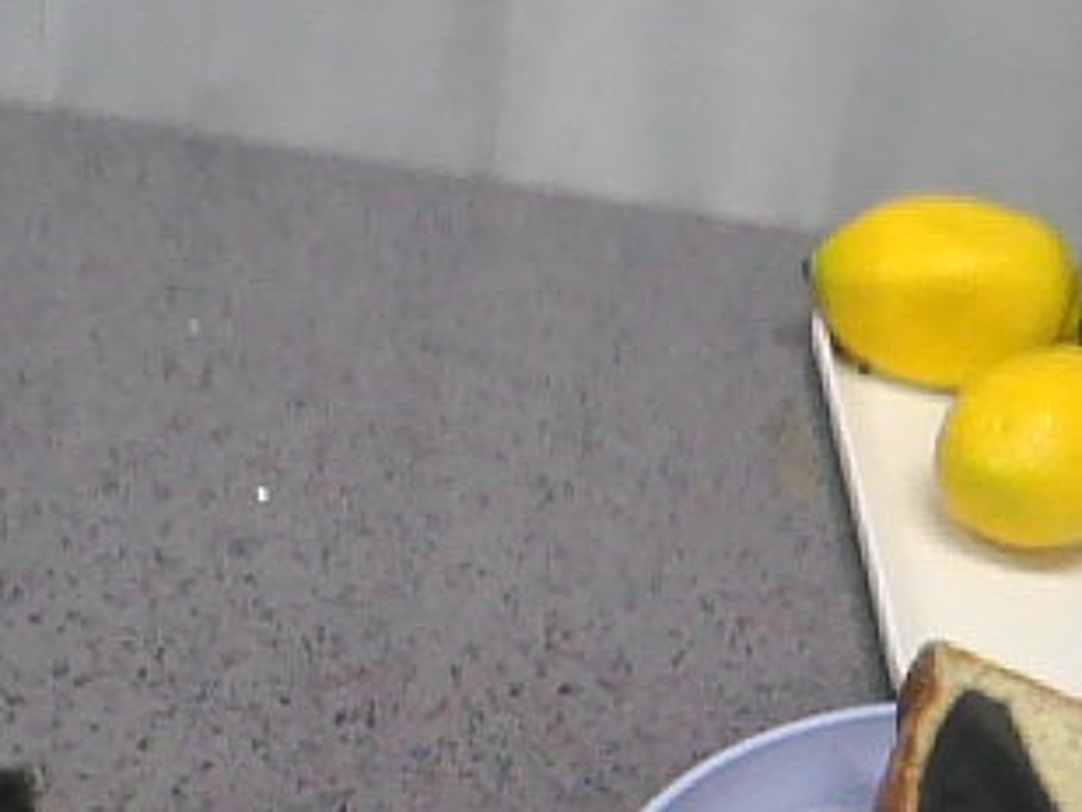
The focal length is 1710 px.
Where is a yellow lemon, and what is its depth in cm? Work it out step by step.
Pixel: (1045, 456)
Opposite edges: (1048, 348), (1048, 547)
Apparent size = 547 - 348 = 199 px
Physical size ≈ 5.8 cm
Distance = focal length · physical size / apparent size = 1710 · 5.8 / 199 = 49.8 cm
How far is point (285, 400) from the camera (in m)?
0.523
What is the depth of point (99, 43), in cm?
69.1
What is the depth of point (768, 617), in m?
0.459
